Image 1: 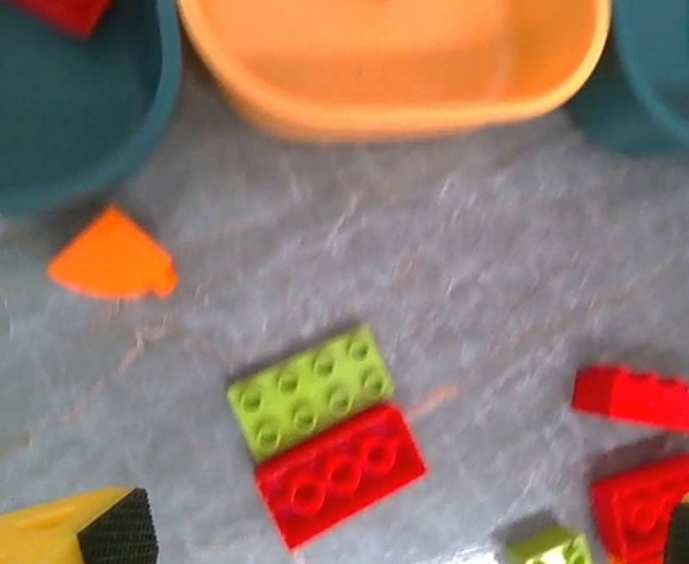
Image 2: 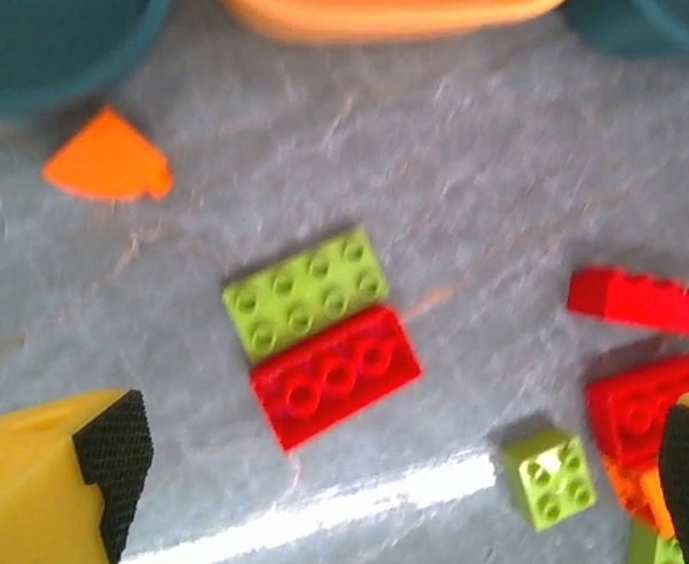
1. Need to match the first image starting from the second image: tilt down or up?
up
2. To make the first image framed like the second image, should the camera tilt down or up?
down
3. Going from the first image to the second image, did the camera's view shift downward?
yes
